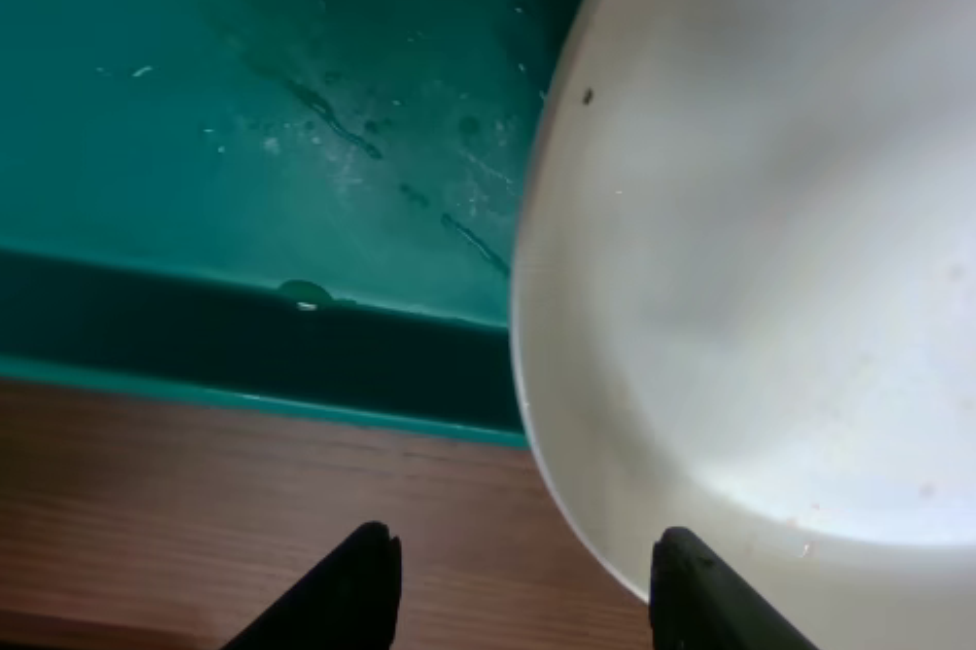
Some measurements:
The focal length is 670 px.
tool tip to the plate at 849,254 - 0.07 meters
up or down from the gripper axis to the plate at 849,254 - up
